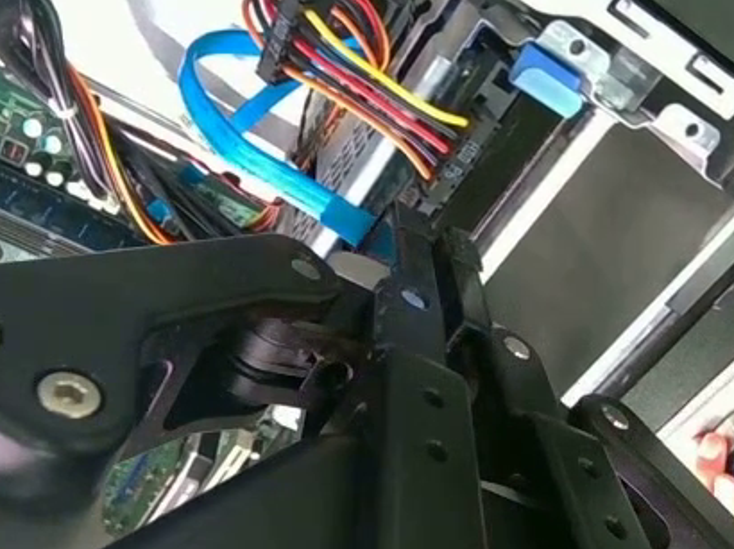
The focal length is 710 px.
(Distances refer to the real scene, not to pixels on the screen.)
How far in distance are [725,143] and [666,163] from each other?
0.212 ft

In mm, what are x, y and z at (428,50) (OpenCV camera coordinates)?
(16, -58, 185)

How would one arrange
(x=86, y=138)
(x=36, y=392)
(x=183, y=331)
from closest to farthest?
1. (x=36, y=392)
2. (x=183, y=331)
3. (x=86, y=138)

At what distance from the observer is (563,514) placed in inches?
3.36

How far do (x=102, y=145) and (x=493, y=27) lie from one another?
0.152 metres

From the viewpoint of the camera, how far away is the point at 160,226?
0.958 feet

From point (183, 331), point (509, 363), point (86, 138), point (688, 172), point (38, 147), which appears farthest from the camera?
point (38, 147)

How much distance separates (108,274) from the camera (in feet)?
0.301

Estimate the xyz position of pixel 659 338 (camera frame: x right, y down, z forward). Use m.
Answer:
(0.077, 0.017, 0.184)

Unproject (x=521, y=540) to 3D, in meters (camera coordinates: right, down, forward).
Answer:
(0.019, 0.033, 0.086)

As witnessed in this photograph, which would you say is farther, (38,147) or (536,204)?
(38,147)

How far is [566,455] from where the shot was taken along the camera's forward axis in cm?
9.6

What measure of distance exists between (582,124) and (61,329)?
0.132 meters

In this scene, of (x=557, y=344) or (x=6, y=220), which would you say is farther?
(x=6, y=220)

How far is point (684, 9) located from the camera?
0.138m

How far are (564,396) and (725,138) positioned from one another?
0.258 feet

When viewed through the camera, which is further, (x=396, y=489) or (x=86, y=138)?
(x=86, y=138)

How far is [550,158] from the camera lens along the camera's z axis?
17.5 centimetres

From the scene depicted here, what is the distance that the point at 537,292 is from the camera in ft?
0.875

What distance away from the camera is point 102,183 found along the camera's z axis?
27.2cm

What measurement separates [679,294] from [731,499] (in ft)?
0.955

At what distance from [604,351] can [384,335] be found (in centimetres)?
10.2

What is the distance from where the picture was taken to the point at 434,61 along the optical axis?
17.0 centimetres
